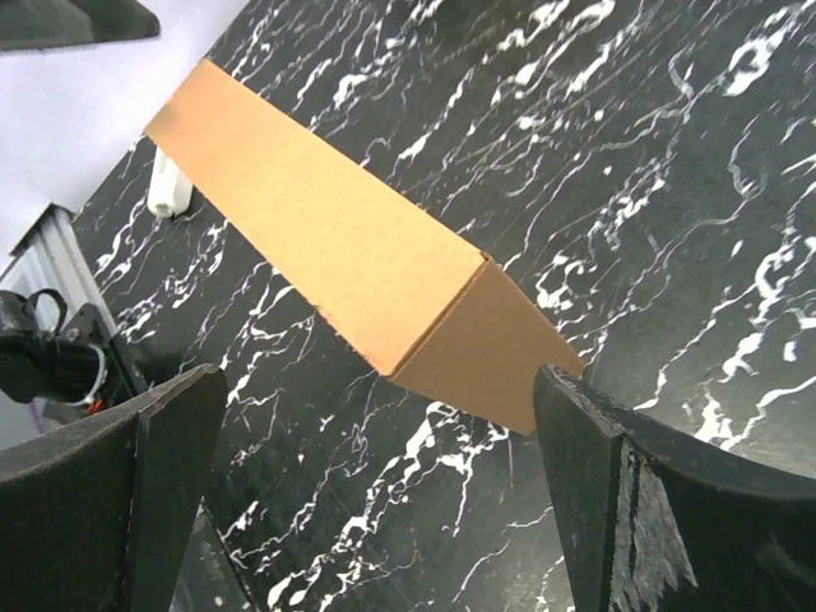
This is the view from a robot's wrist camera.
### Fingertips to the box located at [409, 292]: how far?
74 mm

